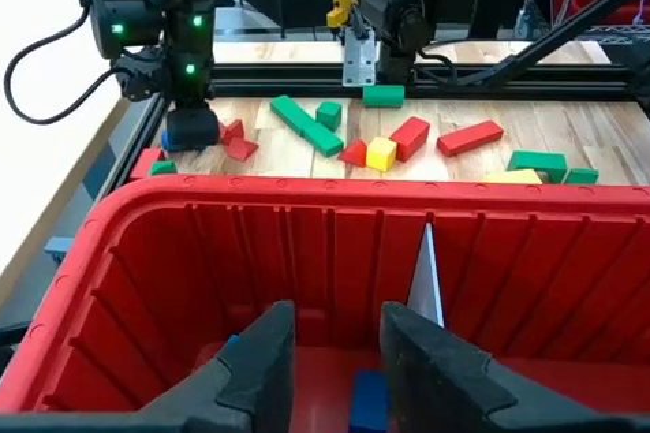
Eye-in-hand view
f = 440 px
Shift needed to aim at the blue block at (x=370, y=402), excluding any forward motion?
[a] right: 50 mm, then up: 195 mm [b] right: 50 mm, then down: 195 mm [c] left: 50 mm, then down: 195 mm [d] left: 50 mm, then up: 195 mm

b

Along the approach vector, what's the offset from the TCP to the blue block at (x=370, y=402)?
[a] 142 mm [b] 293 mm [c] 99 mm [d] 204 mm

d

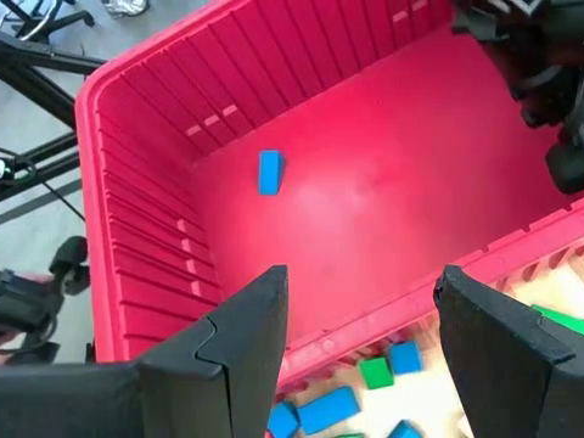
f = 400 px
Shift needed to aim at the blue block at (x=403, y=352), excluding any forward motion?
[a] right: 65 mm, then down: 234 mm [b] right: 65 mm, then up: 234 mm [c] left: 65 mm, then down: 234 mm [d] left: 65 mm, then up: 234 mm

a

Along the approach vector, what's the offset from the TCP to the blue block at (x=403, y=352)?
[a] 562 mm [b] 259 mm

b

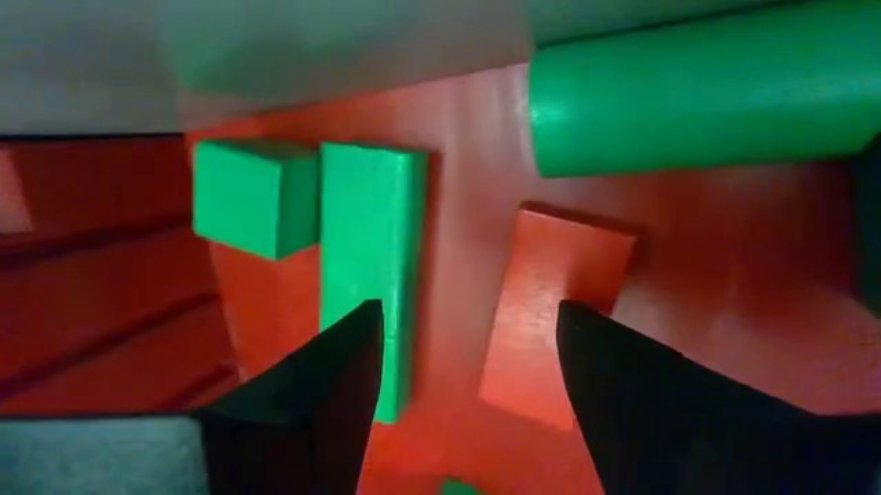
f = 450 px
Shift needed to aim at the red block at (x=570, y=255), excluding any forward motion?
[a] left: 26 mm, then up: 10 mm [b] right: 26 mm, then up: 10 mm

b

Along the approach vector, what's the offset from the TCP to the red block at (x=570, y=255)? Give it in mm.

19 mm

